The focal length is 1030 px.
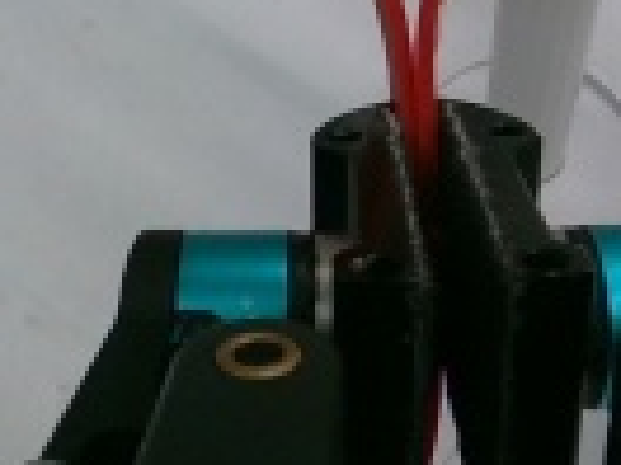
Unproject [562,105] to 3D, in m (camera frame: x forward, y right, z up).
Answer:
(0.220, 0.054, 0.028)

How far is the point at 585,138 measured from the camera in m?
0.25

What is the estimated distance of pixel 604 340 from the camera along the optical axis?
3.24 inches

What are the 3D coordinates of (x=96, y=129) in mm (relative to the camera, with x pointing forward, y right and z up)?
(275, -58, 28)

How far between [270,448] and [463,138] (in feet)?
0.15

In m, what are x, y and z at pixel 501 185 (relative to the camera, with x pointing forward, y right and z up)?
(0.090, 0.017, 0.004)

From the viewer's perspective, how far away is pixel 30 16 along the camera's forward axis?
29.5 centimetres

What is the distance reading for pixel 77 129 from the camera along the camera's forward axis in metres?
0.28

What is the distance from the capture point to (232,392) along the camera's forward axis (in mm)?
68

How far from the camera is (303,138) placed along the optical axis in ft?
0.88

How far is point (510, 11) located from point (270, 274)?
12.3 cm

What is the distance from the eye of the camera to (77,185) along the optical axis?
0.27 m

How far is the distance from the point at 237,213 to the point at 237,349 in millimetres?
189

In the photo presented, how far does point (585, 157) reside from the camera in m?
0.25

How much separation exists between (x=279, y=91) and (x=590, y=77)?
8.1 centimetres

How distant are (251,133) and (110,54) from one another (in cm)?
5.0

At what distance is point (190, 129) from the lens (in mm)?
273
